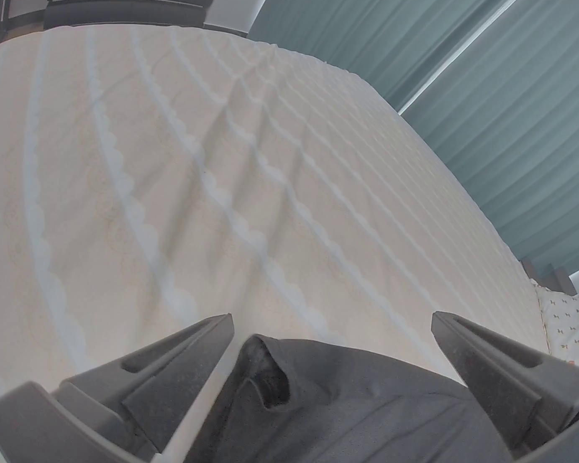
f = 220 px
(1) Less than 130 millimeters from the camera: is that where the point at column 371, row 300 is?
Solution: nope
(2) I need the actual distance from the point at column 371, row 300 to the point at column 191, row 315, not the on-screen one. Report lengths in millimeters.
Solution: about 176 millimeters
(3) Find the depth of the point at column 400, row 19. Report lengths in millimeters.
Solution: about 859 millimeters
